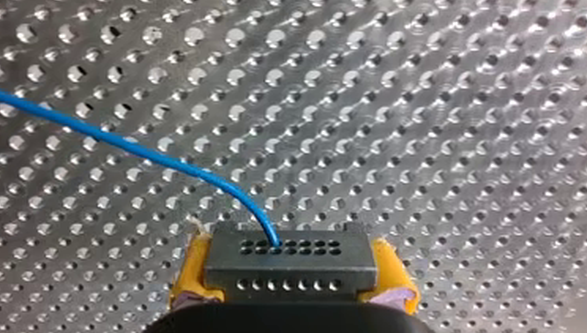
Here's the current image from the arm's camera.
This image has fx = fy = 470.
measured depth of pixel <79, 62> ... 0.24 m
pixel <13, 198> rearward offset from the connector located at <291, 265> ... 0.16 m
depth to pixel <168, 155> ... 0.27 m
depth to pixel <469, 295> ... 0.34 m
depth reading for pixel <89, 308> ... 0.33 m
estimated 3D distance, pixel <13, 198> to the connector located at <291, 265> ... 0.23 m
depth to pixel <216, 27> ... 0.23 m
